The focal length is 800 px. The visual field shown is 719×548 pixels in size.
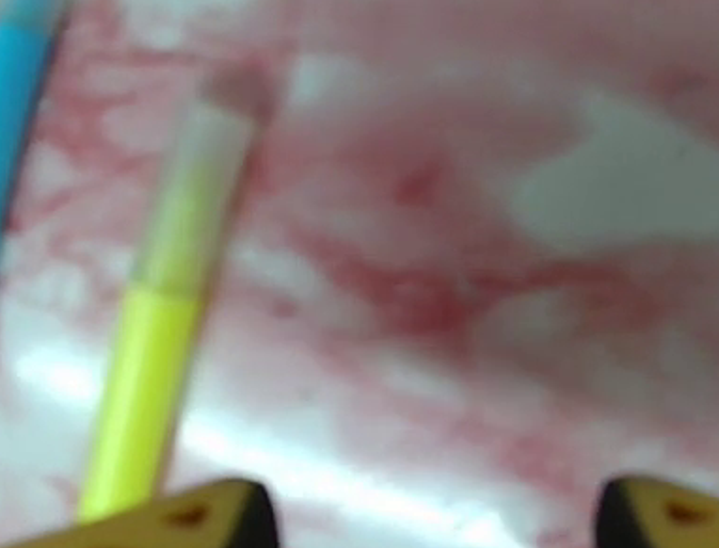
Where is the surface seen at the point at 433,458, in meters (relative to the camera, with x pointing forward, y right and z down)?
(0.155, 0.014, 0.037)

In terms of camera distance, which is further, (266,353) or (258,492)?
(266,353)

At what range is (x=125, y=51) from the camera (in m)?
0.151

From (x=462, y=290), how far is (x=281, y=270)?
35mm

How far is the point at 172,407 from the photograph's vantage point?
0.157 m

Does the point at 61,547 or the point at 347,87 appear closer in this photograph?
the point at 61,547

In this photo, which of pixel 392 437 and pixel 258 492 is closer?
pixel 258 492

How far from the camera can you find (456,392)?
151mm

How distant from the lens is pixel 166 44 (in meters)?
0.149

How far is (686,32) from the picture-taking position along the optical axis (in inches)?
5.15

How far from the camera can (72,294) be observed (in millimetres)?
163

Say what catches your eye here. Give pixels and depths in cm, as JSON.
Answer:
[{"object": "pen caps", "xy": [219, 130], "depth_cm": 15.0}, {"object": "lone yellow pen", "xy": [175, 311], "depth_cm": 15.2}]

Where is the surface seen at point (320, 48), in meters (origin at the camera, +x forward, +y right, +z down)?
(0.144, -0.008, -0.042)

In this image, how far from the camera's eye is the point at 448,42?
13.9 cm

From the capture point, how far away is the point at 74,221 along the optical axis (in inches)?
6.29

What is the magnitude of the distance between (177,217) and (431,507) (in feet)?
0.255

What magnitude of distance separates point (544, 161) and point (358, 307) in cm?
4.5

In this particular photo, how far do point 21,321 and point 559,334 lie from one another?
11.7cm
